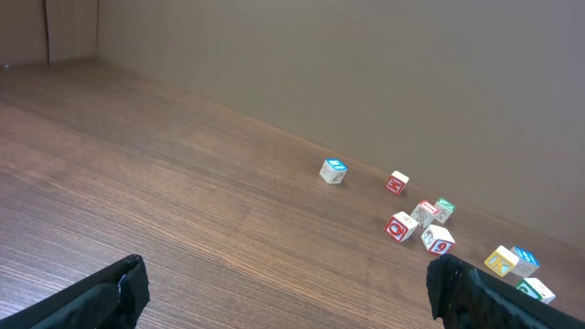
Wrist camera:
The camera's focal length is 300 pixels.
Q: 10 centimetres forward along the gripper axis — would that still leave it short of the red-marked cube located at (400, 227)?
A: yes
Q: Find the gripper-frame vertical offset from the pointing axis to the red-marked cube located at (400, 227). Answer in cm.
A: 19.4 down
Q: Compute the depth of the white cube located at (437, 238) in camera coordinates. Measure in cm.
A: 42.3
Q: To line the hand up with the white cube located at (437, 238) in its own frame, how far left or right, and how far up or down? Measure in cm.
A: 20.5 right and 20.9 down
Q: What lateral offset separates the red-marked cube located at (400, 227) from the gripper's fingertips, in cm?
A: 15.3 right
